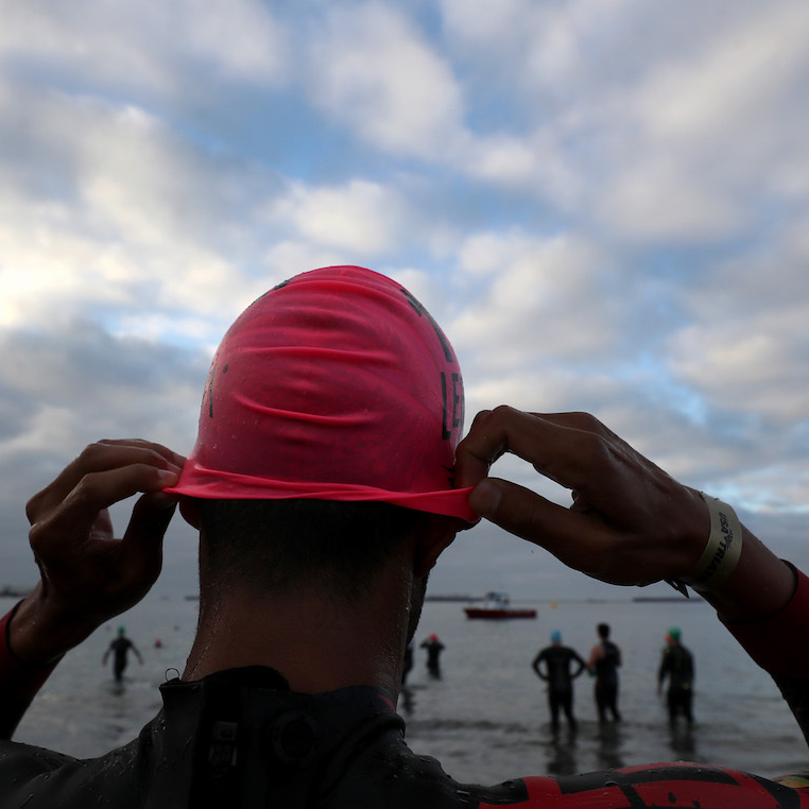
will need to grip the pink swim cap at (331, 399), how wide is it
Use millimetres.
165 mm

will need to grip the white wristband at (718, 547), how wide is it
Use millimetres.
22 mm

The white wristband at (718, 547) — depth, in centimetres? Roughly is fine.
53 cm

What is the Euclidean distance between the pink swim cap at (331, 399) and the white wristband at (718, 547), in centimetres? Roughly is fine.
25 cm

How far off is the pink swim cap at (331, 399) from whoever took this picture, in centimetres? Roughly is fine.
55 cm

